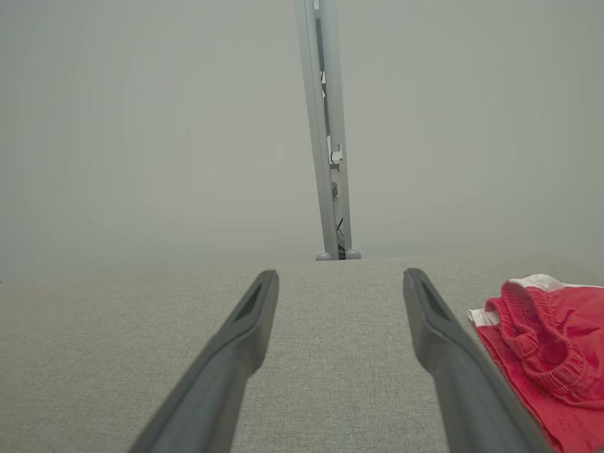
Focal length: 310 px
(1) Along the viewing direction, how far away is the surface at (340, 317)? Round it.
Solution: 13 inches
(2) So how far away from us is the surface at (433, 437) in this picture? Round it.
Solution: 8 inches
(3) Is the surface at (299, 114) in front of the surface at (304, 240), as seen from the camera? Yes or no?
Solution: yes
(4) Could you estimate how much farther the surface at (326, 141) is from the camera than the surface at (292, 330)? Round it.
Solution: 15 inches
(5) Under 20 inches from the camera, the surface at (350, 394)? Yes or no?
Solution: yes
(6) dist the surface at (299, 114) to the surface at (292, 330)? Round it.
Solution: 20 inches
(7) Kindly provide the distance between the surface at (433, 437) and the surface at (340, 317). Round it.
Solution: 6 inches
